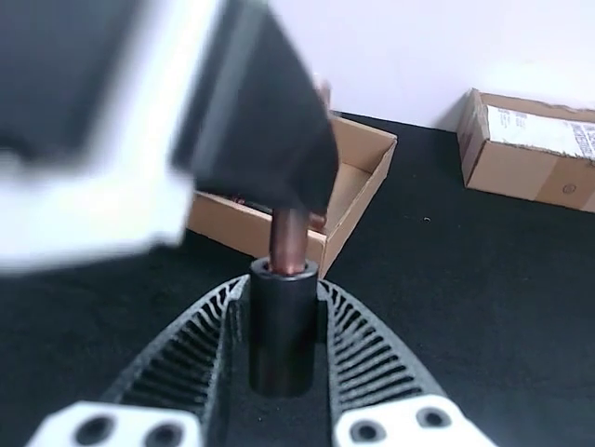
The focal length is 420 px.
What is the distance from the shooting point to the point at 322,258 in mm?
273

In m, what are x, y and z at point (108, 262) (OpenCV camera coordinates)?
(-0.135, 0.026, 0.284)

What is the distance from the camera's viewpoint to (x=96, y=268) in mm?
279

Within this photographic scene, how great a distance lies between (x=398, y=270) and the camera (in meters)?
0.306

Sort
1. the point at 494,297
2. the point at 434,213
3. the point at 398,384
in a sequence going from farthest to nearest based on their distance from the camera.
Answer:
the point at 434,213, the point at 494,297, the point at 398,384

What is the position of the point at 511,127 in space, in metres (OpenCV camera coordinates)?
(0.191, -0.090, 0.394)

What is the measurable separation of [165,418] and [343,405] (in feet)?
0.109

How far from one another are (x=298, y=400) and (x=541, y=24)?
39.5 centimetres

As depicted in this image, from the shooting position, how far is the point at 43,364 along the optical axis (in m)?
0.225

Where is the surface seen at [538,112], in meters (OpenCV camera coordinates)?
(0.235, -0.114, 0.429)

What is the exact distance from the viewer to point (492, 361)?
0.256 m

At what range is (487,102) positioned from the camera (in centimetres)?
43.0

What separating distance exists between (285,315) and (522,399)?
0.631 ft

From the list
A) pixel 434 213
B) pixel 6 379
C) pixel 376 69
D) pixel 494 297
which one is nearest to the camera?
pixel 6 379

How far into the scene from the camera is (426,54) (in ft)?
1.404

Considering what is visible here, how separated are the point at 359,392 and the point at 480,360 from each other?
19.8 cm

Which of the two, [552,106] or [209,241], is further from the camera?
[552,106]

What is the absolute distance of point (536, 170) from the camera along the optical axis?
36.5 cm

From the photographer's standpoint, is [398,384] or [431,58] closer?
[398,384]

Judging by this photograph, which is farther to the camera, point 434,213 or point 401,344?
point 434,213

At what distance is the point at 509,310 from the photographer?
288 millimetres

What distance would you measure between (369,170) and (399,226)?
2.77 inches

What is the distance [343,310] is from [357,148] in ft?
0.944
